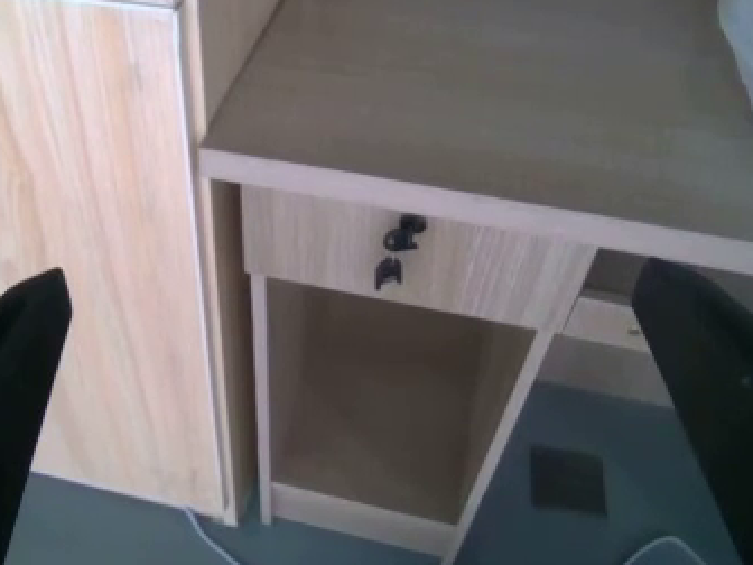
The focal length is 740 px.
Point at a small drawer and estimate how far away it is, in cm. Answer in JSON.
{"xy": [496, 274], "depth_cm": 62.1}
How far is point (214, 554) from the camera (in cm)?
108.6
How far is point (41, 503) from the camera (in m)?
1.129
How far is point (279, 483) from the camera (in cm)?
104.2
